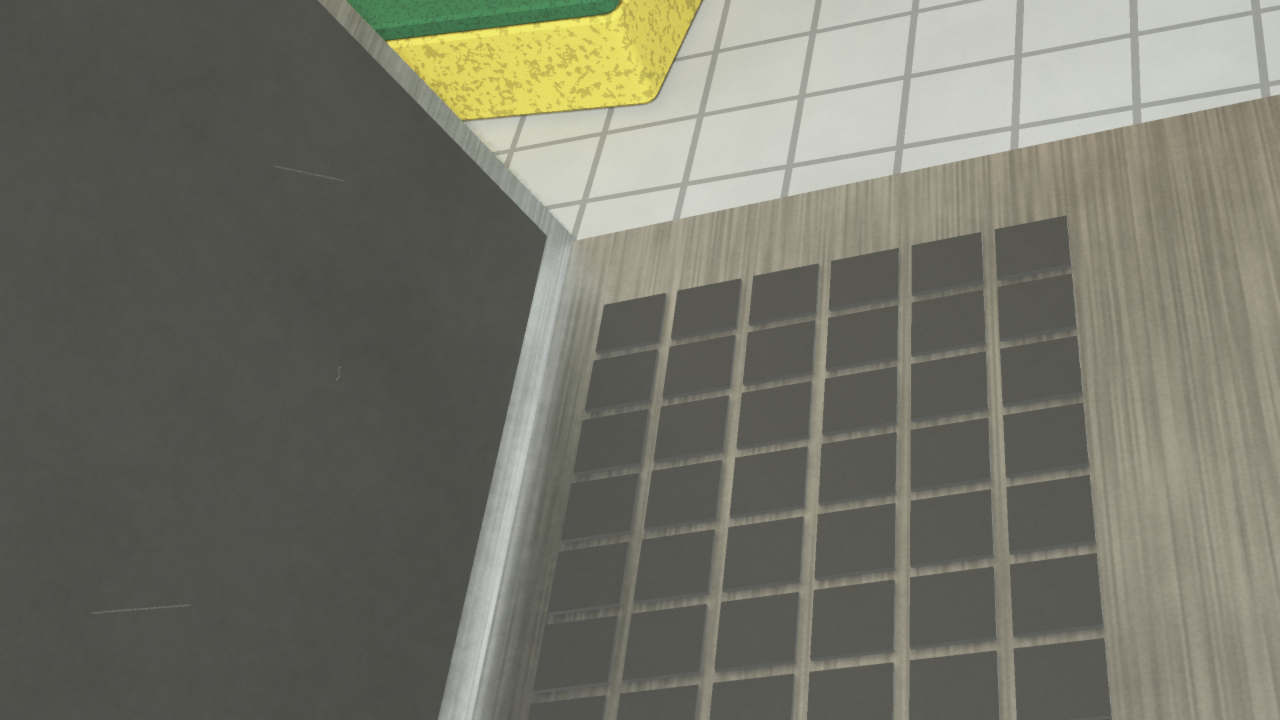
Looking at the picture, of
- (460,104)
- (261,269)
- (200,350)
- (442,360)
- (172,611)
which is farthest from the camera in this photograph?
(460,104)

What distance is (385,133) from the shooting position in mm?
394

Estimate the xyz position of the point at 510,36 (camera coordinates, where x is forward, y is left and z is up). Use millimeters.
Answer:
(493, 37, 92)

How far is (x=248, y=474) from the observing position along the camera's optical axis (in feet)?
1.05

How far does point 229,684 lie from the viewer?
0.975 ft

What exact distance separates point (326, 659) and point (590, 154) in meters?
0.21

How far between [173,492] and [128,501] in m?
0.01

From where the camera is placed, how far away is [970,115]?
1.452 feet

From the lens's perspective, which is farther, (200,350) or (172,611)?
(200,350)

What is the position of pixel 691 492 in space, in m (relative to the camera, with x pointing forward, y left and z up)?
(0.366, -0.011, -0.028)

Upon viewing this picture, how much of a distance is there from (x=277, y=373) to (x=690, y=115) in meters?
0.19

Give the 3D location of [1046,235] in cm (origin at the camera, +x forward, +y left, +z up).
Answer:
(38.3, -9.0, 2.7)

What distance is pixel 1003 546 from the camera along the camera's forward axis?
1.078 feet

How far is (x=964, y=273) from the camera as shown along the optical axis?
1.258ft

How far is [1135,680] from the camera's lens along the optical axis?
29.9 cm

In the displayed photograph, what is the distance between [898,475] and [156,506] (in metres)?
0.14

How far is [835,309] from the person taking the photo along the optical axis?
1.283 feet

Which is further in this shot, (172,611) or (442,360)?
(442,360)

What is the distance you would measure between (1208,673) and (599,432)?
147mm

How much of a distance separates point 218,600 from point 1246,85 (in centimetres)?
26.7

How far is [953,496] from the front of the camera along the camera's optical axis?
34.0 centimetres

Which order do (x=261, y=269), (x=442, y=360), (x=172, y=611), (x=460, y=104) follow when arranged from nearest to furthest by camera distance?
(x=172, y=611), (x=261, y=269), (x=442, y=360), (x=460, y=104)

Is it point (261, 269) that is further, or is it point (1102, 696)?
point (261, 269)
